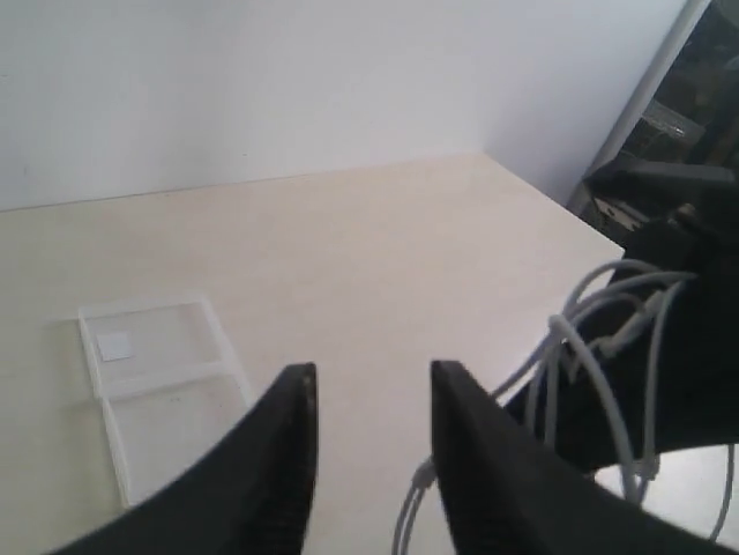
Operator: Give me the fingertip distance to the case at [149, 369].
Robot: 0.417 m
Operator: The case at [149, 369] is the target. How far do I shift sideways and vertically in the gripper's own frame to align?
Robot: left by 0.187 m / down by 0.192 m
